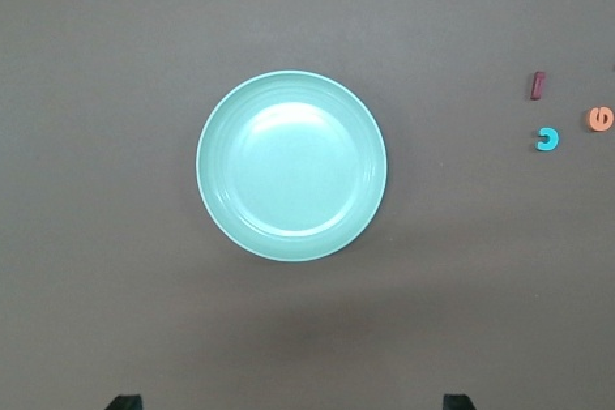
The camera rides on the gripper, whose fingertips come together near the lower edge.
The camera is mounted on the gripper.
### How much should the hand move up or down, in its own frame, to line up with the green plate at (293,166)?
Move 8.0 cm up.

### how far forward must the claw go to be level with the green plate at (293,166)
38.7 cm forward.

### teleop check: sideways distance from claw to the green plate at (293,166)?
From here, 2.6 cm left.

